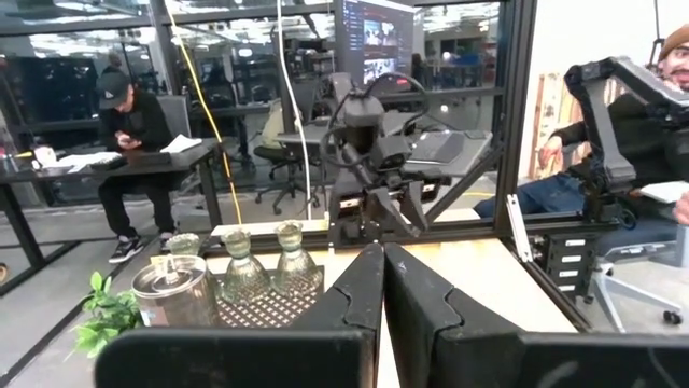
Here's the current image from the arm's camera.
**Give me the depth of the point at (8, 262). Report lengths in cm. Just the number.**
247

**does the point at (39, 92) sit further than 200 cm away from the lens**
Yes

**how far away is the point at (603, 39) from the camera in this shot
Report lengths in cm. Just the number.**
264

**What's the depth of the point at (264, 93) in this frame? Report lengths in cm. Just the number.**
324

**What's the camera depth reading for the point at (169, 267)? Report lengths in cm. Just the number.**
38

